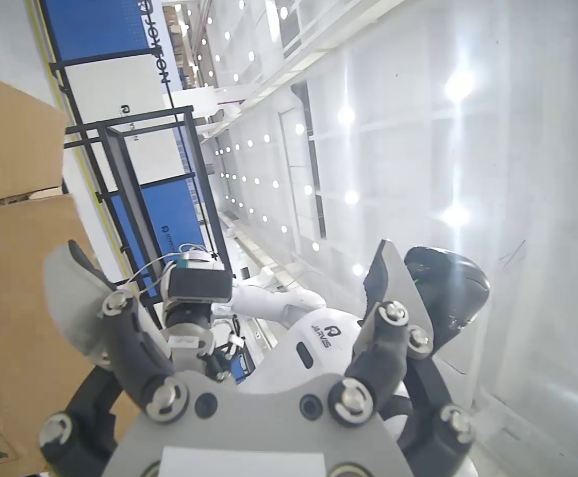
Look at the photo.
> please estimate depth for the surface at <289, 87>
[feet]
18.9 feet from the camera.
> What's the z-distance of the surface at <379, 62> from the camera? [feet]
It's 15.0 feet away.
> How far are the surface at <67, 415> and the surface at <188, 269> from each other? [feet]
Straight line: 0.6 feet.
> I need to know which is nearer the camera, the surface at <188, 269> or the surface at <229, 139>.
Closer: the surface at <188, 269>
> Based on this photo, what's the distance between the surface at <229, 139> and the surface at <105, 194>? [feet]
~17.8 feet
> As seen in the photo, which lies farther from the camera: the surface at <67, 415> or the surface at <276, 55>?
The surface at <276, 55> is the farther one.
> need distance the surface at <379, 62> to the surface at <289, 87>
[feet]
About 6.8 feet apart.
